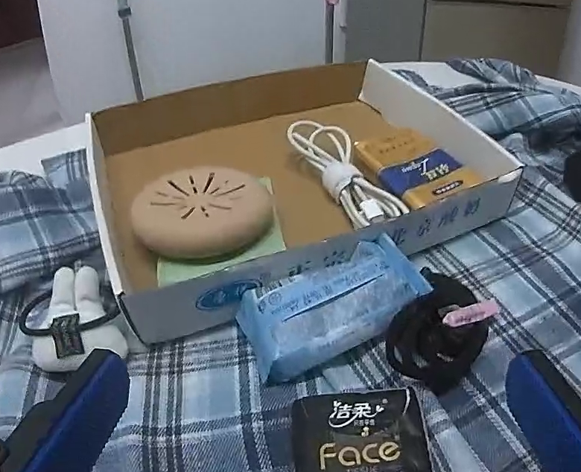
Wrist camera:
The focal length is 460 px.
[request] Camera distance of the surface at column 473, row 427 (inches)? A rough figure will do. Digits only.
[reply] 7
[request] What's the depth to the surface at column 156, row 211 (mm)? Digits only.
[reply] 240
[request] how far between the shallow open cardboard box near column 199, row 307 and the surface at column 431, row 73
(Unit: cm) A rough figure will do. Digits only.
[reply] 41
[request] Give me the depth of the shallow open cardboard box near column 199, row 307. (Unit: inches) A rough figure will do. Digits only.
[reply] 8
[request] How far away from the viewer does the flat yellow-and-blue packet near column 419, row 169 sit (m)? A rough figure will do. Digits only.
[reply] 0.29
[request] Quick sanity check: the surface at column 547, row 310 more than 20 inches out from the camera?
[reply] no
